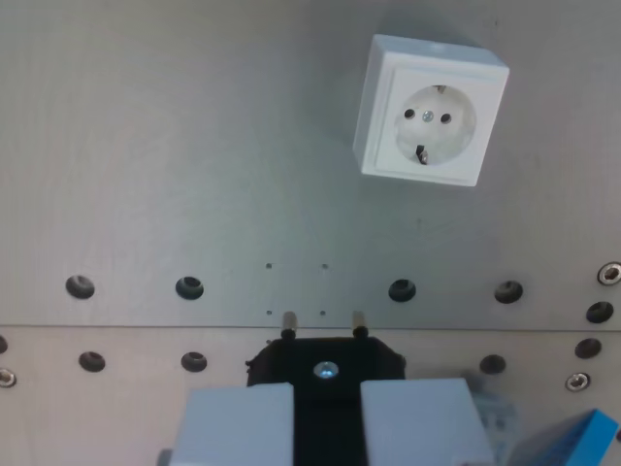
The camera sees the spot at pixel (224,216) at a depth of 362 mm.
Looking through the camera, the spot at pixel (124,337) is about 403 mm away.
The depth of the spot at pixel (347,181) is 352 mm.
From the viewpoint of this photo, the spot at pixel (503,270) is 382 mm away.
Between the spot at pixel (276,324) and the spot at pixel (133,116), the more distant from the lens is the spot at pixel (276,324).
